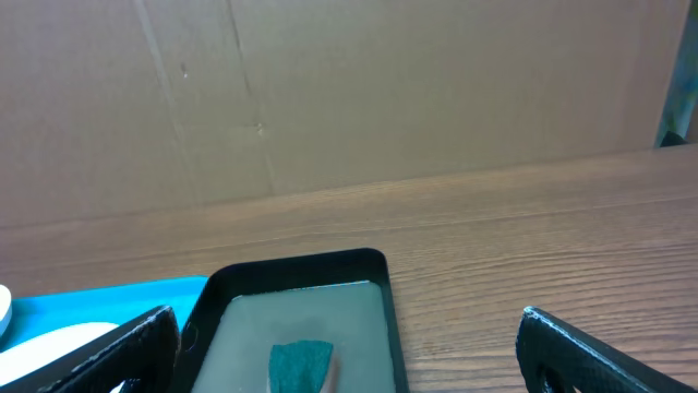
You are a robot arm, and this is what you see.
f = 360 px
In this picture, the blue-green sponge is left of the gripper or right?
left

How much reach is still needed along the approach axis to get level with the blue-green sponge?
4.6 inches

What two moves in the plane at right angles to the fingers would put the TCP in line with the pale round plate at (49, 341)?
left: 11.6 inches / down: 8.1 inches

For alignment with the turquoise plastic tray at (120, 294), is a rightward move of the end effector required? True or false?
false

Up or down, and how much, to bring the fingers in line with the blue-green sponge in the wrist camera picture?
down: 6.1 inches

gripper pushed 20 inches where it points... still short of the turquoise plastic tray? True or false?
false

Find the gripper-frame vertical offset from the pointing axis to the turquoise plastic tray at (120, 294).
down: 8.2 inches

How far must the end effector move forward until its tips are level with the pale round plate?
7.2 inches

